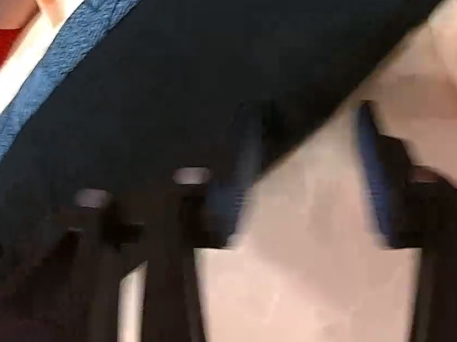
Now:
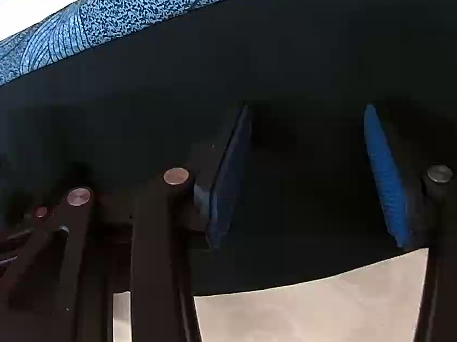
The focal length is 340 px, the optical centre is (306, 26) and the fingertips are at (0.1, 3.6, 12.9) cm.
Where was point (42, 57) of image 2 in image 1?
[26, 111]
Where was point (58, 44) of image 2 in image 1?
[34, 95]
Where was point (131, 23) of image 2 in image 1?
[75, 56]
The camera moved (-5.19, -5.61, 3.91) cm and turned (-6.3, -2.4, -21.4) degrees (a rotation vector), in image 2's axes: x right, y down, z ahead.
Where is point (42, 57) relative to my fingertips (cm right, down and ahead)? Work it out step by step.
Match in image 1: (26, 111)
Lens distortion: too large to triangulate
Depth by eye ≈ 15.6 cm
Right of the camera ≈ -15.6 cm
Down from the camera ≈ 1.8 cm
Offset = (right, down, depth) − fingertips = (-15.6, 1.8, 15.6) − (0.1, 3.6, 12.9) = (-15.7, -1.8, 2.7) cm
Between the fingers? no
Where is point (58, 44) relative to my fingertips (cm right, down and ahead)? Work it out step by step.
Match in image 1: (34, 95)
Lens distortion: too large to triangulate
Depth by eye ≈ 15.5 cm
Right of the camera ≈ -14.0 cm
Down from the camera ≈ 1.0 cm
Offset = (right, down, depth) − fingertips = (-14.0, 1.0, 15.5) − (0.1, 3.6, 12.9) = (-14.1, -2.6, 2.6) cm
Between the fingers? no
